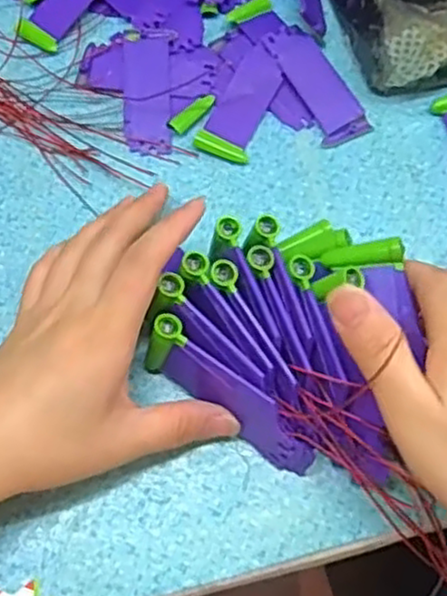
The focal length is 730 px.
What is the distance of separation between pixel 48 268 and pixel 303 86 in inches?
7.07

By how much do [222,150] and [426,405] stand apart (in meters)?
0.188

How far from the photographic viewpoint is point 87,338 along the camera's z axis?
12.12 inches

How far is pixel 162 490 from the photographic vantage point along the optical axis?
336mm

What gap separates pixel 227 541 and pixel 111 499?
5.5 cm

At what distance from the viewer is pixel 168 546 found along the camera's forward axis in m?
0.328

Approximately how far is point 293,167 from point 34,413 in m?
0.192

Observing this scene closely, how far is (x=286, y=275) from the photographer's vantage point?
33.5 cm

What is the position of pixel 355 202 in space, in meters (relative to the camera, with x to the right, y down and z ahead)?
(0.070, -0.052, 0.388)

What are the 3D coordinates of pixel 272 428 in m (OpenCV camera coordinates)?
(0.021, 0.056, 0.324)

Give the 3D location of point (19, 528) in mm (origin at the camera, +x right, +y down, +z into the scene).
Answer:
(-91, 101, 329)

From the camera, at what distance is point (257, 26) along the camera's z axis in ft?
1.382

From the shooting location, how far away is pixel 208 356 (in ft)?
1.073

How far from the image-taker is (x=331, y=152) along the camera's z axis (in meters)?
0.397

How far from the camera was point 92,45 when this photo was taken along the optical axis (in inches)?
16.33

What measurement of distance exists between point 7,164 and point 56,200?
37 millimetres

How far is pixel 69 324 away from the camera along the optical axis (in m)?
0.312

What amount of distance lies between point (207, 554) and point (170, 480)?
3.5cm
